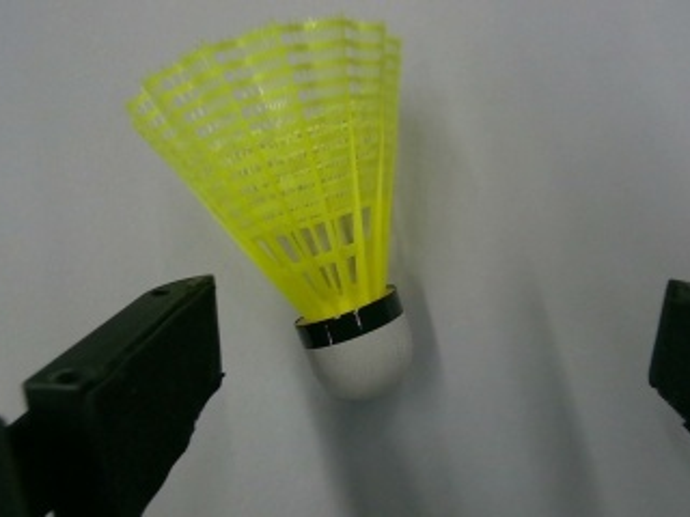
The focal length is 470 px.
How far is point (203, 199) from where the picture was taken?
0.104m

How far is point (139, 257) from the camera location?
0.470 feet

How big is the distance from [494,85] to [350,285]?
82 millimetres

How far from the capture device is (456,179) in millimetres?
135

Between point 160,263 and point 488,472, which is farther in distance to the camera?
point 160,263

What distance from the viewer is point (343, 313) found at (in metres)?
0.106

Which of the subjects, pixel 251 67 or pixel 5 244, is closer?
pixel 251 67

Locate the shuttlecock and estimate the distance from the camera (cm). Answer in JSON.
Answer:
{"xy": [307, 227], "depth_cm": 10.1}

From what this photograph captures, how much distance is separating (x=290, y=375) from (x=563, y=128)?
0.351ft

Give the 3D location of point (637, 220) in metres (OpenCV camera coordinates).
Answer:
(0.083, -0.011, 0.125)

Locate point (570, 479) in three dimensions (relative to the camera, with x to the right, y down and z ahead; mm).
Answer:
(57, 56, 114)

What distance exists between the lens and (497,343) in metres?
0.123

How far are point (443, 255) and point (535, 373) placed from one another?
0.040m

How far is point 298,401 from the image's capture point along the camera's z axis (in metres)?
0.128

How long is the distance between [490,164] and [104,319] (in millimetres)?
120

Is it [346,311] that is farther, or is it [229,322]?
[229,322]

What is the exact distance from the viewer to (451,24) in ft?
0.480

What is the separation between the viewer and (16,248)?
0.490 ft
